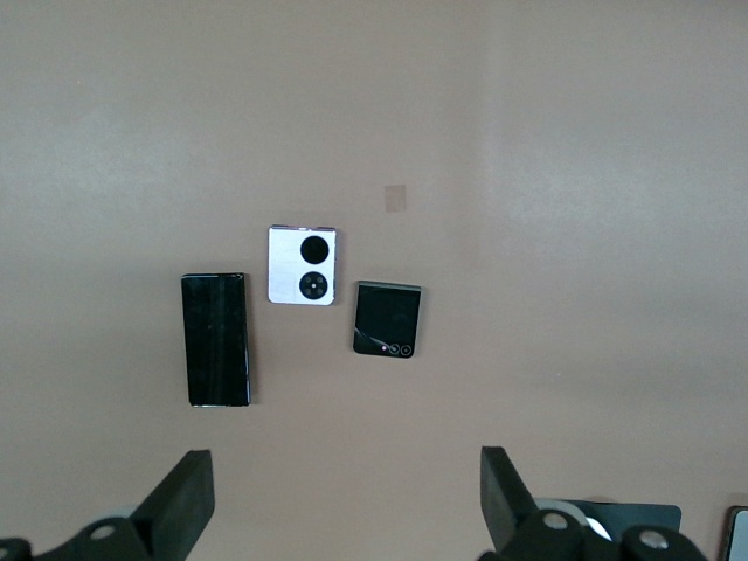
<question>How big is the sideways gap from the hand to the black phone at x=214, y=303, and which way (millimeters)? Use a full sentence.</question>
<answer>The off-center distance of the black phone at x=214, y=303 from the gripper centerline is 177 mm left.</answer>
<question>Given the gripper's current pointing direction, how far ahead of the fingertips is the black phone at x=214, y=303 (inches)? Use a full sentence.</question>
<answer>The forward offset of the black phone at x=214, y=303 from the gripper's fingertips along the gripper's axis is 14.0 in.</answer>
